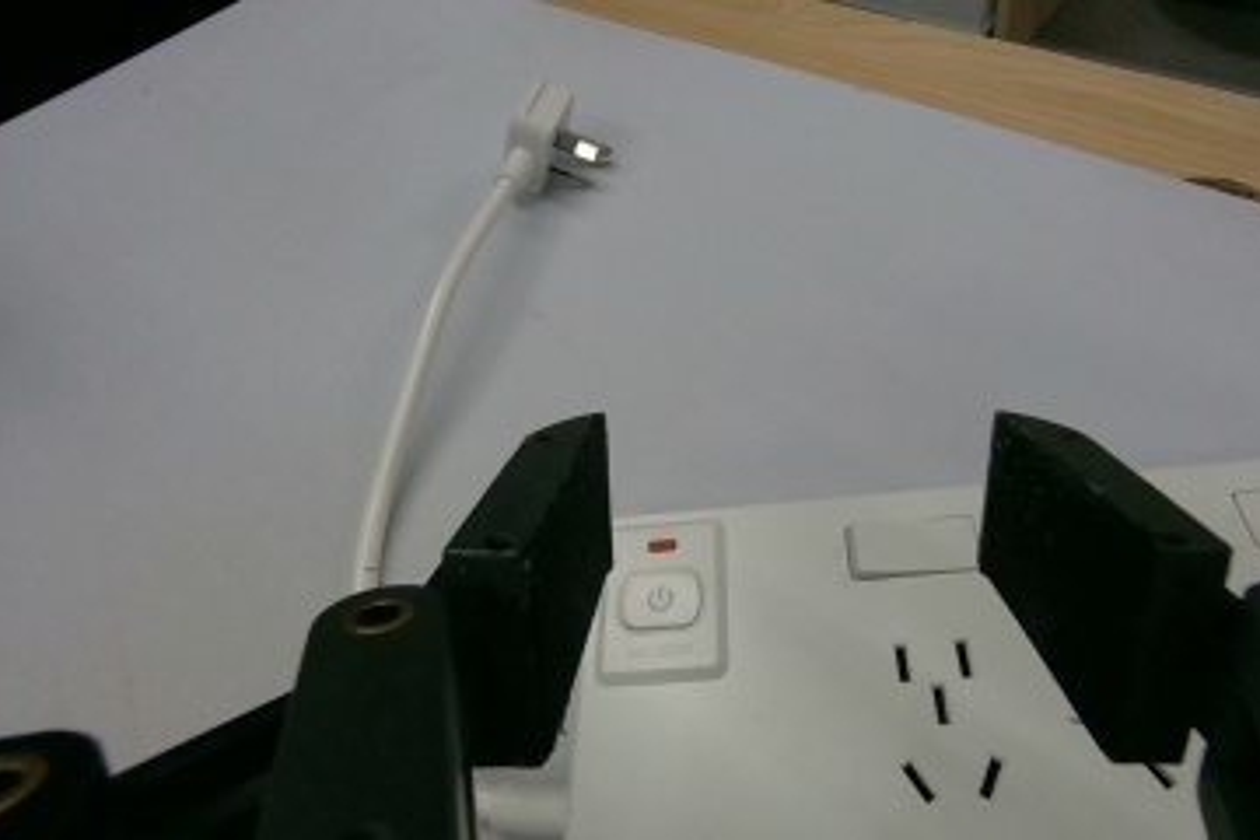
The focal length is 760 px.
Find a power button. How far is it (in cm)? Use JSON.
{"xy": [659, 596], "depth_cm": 17.5}
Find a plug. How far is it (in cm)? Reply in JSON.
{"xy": [547, 152], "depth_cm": 29.4}
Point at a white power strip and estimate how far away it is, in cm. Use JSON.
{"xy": [876, 726], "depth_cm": 15.4}
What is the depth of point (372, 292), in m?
0.290
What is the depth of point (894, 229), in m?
0.276
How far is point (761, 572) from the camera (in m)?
0.176
